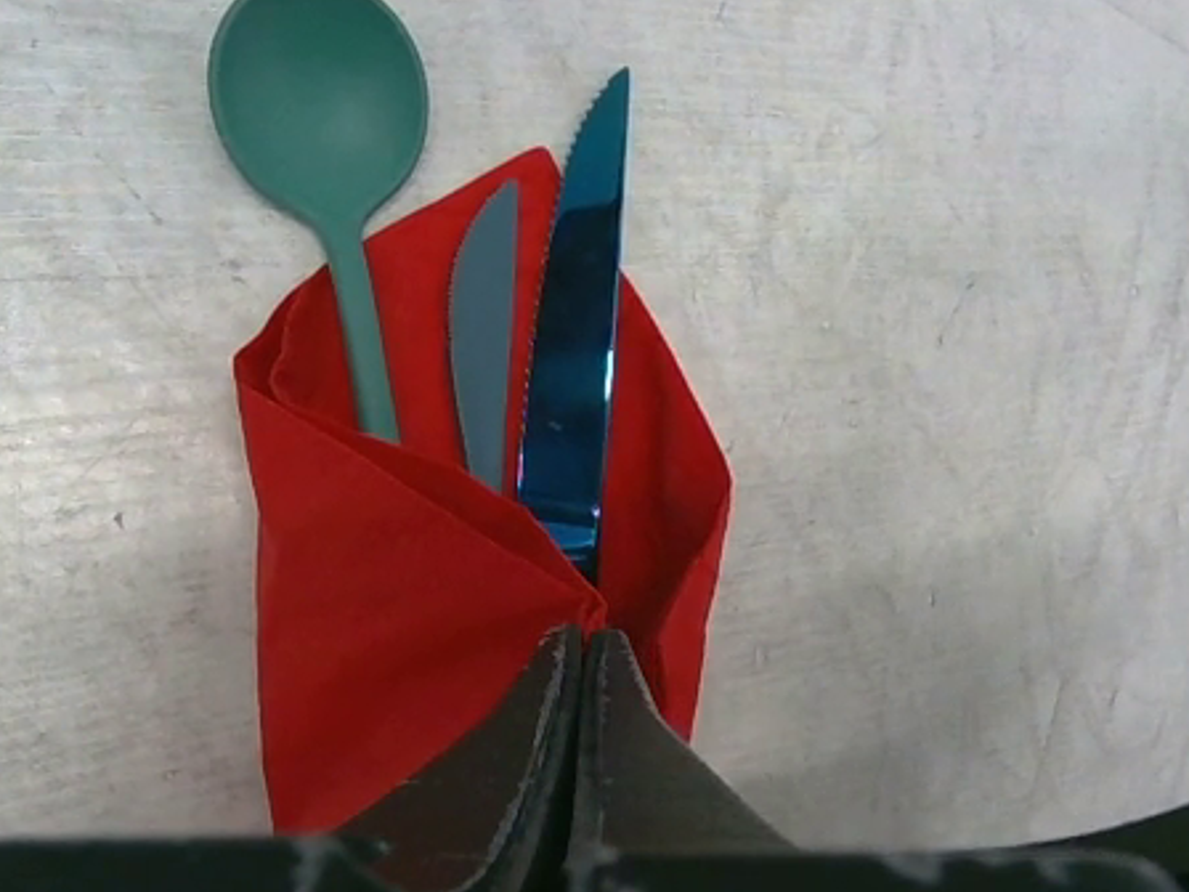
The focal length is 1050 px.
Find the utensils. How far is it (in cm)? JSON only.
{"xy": [577, 319], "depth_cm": 22.7}
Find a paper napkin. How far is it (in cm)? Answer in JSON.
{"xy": [383, 598], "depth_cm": 18.1}
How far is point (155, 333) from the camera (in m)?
0.199
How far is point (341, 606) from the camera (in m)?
0.184
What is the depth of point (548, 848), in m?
0.075
